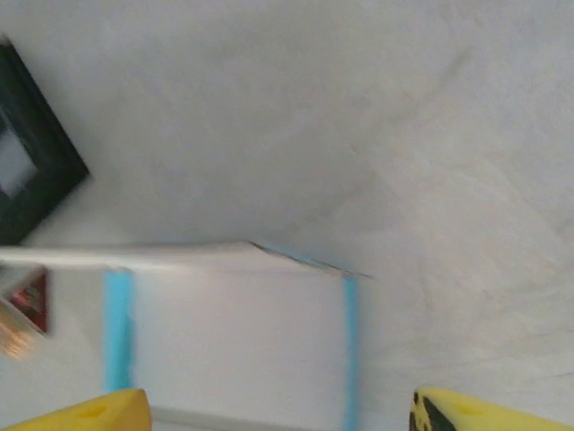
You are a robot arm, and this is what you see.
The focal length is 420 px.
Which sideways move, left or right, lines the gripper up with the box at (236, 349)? Left.
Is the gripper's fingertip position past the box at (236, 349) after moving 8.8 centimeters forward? No.
